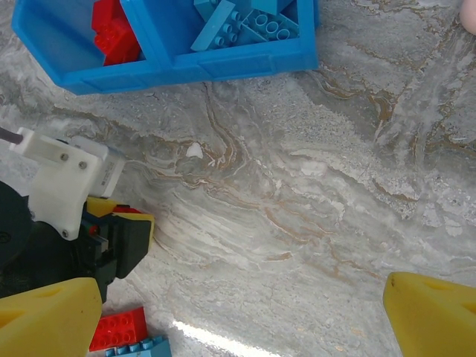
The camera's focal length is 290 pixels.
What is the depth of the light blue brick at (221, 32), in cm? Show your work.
Actual size ≈ 3.5 cm
Edges: (207, 23), (235, 41)
Apparent size = √((235 − 207)² + (41 − 23)²) = 33 px
Distance = focal length × actual size ÷ apparent size = 290 × 3.5 ÷ 33 = 30.8 cm
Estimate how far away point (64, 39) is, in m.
0.348
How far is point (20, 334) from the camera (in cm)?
6.2
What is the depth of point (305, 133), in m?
0.293
